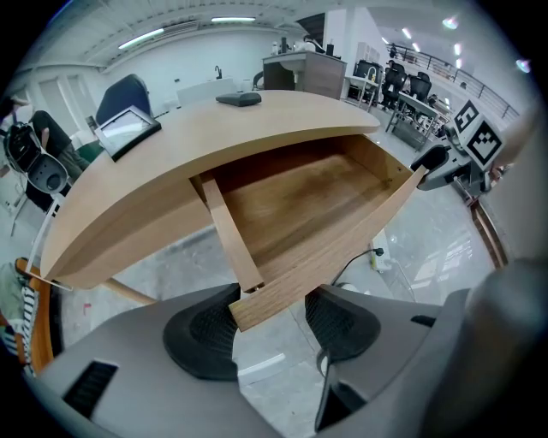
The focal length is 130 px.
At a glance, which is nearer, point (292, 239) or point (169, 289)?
point (292, 239)

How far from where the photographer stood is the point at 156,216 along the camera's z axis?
13.4 cm

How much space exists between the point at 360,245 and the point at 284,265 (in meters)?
0.07

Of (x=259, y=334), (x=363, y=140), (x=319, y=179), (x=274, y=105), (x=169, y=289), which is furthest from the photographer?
(x=169, y=289)

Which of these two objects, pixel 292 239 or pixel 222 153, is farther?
pixel 292 239

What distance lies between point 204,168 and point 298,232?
115mm

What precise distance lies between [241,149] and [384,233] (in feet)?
2.33

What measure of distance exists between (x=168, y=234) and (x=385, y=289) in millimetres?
747

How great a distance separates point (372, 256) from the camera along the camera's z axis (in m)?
0.47

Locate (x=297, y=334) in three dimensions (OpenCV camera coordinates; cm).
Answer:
(8.0, 39.2, 34.5)

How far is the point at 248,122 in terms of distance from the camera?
139 millimetres

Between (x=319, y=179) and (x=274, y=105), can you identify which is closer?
(x=319, y=179)

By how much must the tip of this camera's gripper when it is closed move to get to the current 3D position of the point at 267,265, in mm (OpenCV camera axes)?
(-14, -7, 15)

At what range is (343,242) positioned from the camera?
92 mm

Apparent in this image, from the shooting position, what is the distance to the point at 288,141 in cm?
12.8

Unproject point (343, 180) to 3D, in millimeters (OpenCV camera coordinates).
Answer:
(108, -61, 180)

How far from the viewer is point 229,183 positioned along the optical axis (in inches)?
6.48

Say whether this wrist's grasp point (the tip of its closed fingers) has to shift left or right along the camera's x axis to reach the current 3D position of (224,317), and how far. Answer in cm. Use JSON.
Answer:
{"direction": "left", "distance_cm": 3.9}

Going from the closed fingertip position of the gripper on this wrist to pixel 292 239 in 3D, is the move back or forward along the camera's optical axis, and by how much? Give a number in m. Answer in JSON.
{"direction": "forward", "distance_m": 0.027}

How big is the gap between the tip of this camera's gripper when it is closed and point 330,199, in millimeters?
115

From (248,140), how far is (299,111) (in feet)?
0.47

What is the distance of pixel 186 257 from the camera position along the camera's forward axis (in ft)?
1.56

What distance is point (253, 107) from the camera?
19.2 cm

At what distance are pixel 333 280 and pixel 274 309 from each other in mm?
472

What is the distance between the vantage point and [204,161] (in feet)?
0.33

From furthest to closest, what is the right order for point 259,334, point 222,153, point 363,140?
point 259,334 → point 363,140 → point 222,153

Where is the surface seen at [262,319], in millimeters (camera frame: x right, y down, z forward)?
(-7, 61, 66)
